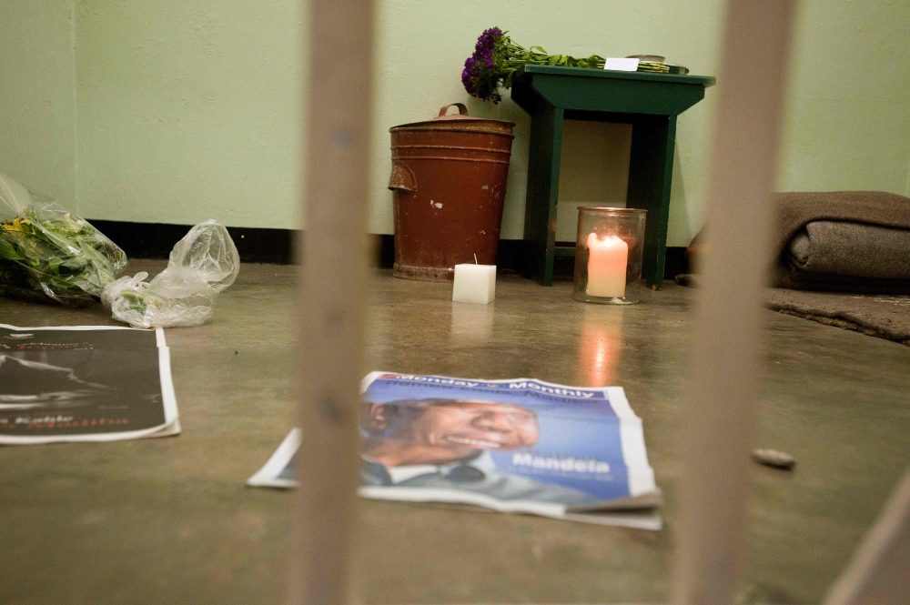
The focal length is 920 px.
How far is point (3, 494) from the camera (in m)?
0.88
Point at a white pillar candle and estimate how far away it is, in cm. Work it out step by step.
Location: (606, 267)
Endpoints: (606, 297), (607, 236)
Apparent size = sqrt((607 - 606)^2 + (297 - 236)^2) = 61 px
True size: about 11.5 cm
Distance = focal length * true size / apparent size = 920 * 11.5 / 61 = 173.4 cm
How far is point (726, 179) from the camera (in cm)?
65.2
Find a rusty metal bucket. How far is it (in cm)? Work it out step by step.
Location: (449, 192)
Endpoints: (430, 279), (463, 105)
Apparent size = sqrt((463 - 430)^2 + (279 - 105)^2) = 177 px
True size: about 38.9 cm
Distance = focal length * true size / apparent size = 920 * 38.9 / 177 = 202.2 cm
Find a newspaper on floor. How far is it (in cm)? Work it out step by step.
Location: (499, 448)
Endpoints: (291, 430), (652, 470)
Apparent size = sqrt((652 - 291)^2 + (470 - 430)^2) = 363 px
True size: about 37.6 cm
Distance = focal length * true size / apparent size = 920 * 37.6 / 363 = 95.3 cm
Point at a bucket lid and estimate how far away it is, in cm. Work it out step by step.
Location: (457, 118)
Endpoints: (389, 128), (514, 123)
Apparent size = sqrt((514 - 389)^2 + (128 - 123)^2) = 125 px
True size: about 27.0 cm
Distance = focal length * true size / apparent size = 920 * 27.0 / 125 = 198.7 cm
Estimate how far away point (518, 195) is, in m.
2.24
